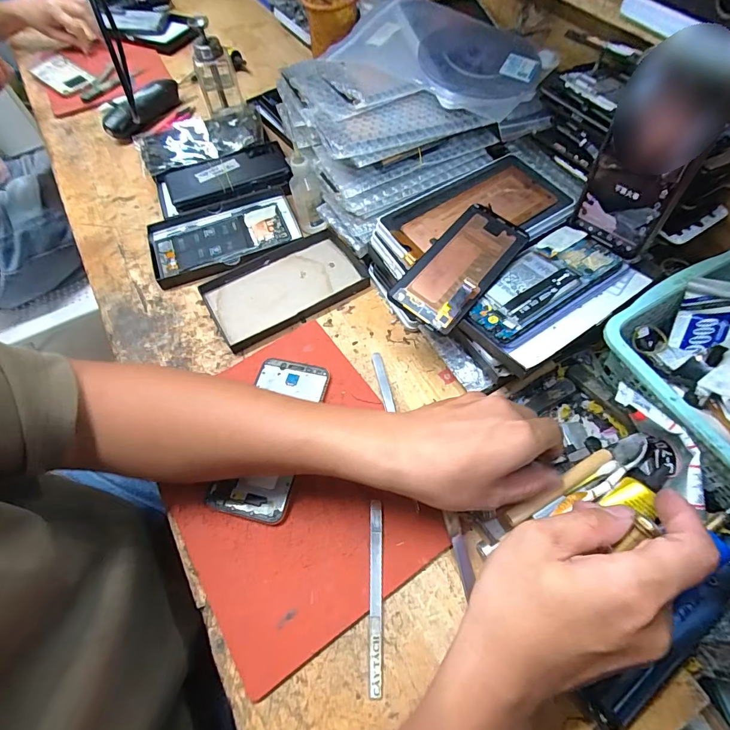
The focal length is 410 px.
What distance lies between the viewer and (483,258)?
1.240 feet

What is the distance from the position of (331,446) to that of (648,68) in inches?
14.13

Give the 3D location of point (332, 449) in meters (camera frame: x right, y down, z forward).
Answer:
(-0.021, 0.056, 0.271)

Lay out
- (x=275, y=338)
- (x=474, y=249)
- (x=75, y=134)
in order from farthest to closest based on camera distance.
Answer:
(x=75, y=134), (x=275, y=338), (x=474, y=249)

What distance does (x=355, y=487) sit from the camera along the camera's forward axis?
344mm

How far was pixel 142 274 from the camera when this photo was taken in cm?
48.4

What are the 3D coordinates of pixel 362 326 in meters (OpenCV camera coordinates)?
(-0.003, -0.042, 0.440)

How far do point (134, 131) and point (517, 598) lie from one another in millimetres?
727

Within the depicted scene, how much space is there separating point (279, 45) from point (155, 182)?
43.3 centimetres

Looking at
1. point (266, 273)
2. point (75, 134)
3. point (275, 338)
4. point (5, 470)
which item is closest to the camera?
point (5, 470)

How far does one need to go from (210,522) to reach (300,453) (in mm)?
128

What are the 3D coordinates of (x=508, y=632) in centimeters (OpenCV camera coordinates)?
(7.2, 13.5, 20.5)

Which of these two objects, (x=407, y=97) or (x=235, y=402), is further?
(x=407, y=97)

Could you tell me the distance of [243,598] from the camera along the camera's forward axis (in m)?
0.314

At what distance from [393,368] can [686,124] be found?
29.5 cm

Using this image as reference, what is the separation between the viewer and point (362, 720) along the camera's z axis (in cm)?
27.7

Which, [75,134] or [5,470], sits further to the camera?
[75,134]

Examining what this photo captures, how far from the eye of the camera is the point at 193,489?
34.8 centimetres

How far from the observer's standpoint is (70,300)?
0.832 m

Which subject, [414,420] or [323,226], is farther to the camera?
[323,226]

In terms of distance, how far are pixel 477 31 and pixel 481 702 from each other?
555 mm

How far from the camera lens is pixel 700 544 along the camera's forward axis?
0.656 feet

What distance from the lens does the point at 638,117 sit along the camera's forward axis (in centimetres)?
31.3
